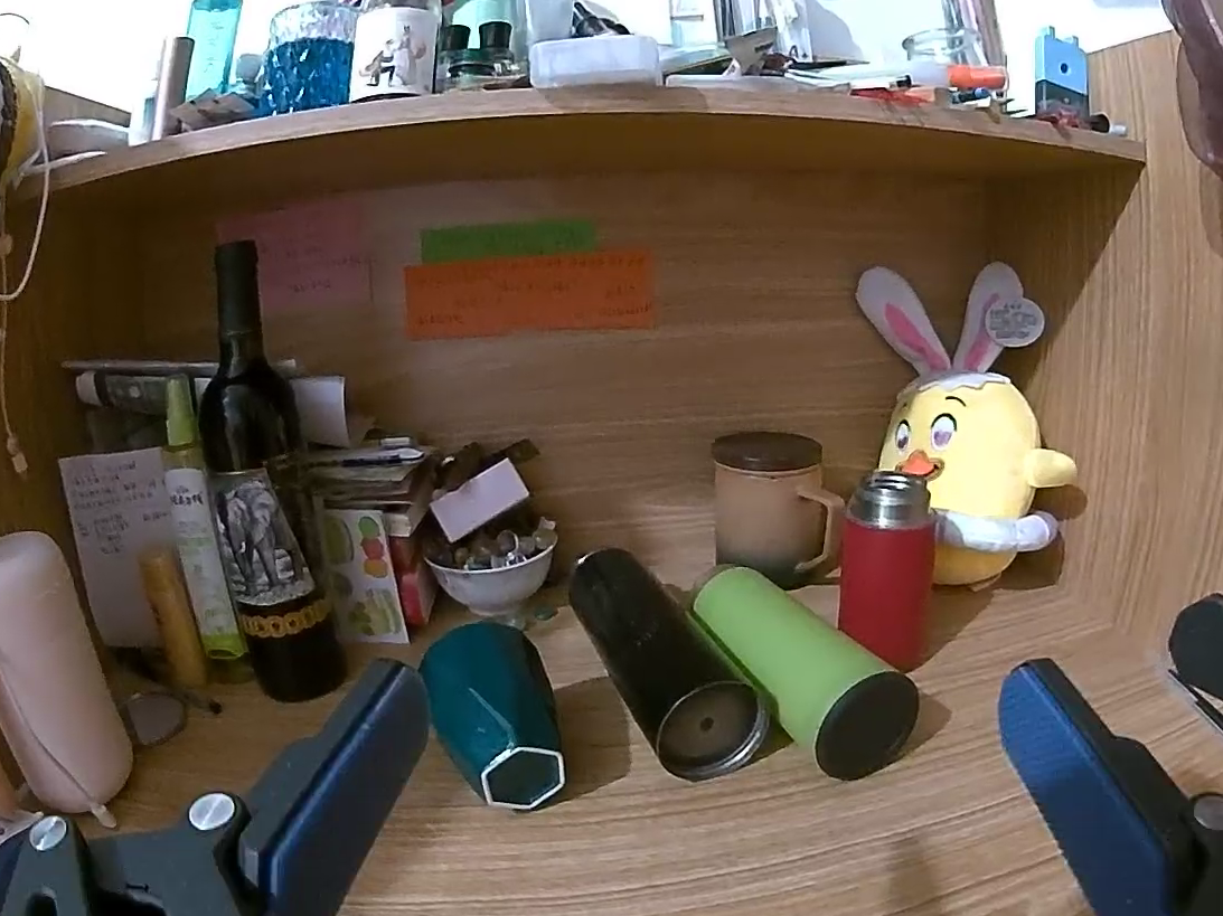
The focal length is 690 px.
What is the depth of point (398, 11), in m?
0.30
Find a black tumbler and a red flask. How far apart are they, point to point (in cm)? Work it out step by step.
Black tumbler: at (660, 660), depth ≈ 36.1 cm
Red flask: at (886, 570), depth ≈ 41.4 cm
Difference across the image ≈ 14.2 cm
Depth difference = 41.4 - 36.1 = 5.3 cm
Straight-line distance = √(difference across the image² + depth difference²) = √(14.2² + 5.3²) = 15.2 cm
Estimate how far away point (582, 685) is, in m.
0.43
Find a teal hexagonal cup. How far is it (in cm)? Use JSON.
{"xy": [492, 716], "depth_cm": 30.8}
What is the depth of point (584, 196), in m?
0.53
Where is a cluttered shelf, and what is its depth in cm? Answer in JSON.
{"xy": [604, 117], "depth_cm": 32.7}
